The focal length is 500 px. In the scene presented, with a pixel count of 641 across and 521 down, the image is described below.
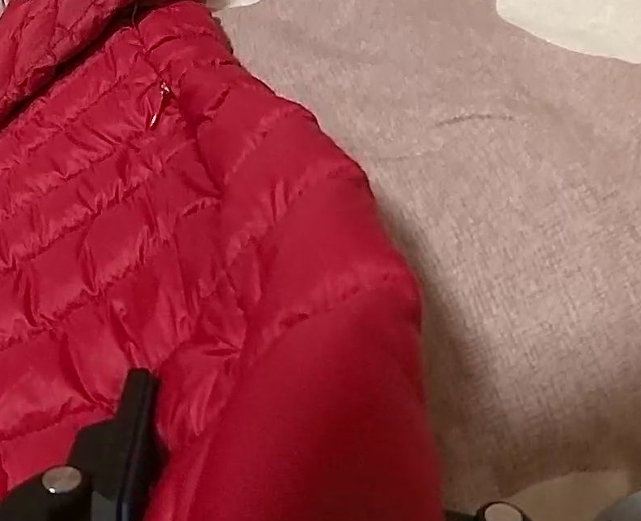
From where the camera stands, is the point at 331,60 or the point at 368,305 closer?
the point at 368,305

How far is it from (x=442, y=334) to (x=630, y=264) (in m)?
0.051

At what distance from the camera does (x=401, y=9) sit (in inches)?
7.30

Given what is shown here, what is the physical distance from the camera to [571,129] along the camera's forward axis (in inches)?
5.05

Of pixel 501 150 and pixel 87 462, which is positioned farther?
pixel 501 150

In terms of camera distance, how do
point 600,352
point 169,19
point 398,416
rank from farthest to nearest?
point 169,19 > point 600,352 > point 398,416

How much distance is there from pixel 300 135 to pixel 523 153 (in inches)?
2.49

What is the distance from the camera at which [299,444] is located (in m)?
0.071

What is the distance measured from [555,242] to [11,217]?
207 millimetres

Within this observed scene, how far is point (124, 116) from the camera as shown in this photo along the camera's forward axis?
18.8 cm

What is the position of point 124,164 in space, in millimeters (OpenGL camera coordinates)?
(-73, 37, -176)

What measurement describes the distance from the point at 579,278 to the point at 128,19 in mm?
229

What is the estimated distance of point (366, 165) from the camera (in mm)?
150

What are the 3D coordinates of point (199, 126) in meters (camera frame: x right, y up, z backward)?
(-0.040, 0.046, -0.162)

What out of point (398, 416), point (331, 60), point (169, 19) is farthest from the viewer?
point (169, 19)

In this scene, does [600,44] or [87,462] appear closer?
[87,462]

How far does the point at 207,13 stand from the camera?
0.725 ft

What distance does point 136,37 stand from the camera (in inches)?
8.20

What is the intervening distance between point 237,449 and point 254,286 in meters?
0.047

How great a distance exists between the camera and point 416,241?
0.429 ft

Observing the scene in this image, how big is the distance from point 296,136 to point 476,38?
0.270 feet

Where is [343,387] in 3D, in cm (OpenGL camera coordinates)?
(0.4, -2.0, -7.9)

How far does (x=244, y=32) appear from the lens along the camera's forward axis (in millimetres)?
223
